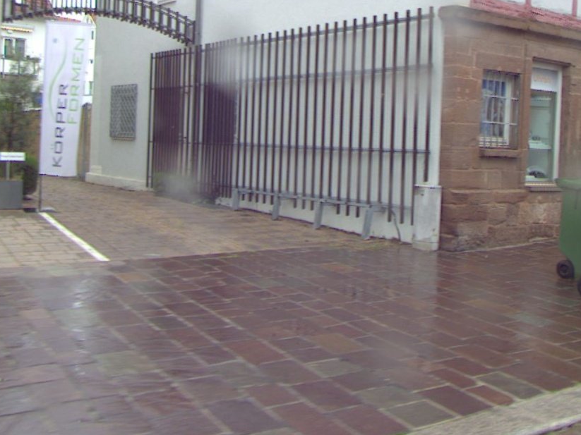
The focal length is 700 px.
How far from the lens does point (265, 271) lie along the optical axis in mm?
12026

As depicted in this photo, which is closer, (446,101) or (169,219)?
(446,101)

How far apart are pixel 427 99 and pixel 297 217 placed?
298 cm

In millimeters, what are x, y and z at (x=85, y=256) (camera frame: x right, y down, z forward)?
(-2259, 413, 7574)

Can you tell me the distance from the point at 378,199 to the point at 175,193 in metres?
4.78

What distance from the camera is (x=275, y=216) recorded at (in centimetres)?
1106

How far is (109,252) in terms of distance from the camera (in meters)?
7.75

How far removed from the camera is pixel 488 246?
31.4 ft

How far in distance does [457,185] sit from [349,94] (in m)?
2.15

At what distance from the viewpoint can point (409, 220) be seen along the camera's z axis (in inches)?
368

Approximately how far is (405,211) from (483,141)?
147 centimetres

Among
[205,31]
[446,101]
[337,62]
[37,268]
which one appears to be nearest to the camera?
[37,268]

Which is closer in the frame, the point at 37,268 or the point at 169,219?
the point at 37,268

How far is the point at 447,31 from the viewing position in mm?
8993

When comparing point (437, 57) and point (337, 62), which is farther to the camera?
point (337, 62)

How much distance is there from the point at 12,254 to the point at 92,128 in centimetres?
1033

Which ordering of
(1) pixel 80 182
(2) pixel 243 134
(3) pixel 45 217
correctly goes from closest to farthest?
(3) pixel 45 217 → (2) pixel 243 134 → (1) pixel 80 182

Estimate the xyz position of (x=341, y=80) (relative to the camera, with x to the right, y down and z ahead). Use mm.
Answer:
(765, -1991, 10455)

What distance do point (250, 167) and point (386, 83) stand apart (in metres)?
3.38

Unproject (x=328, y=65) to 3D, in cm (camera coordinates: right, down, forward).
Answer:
(58, -224, 1050)

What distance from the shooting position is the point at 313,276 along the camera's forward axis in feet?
36.4

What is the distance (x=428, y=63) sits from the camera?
9.15 metres

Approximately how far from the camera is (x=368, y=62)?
9894mm
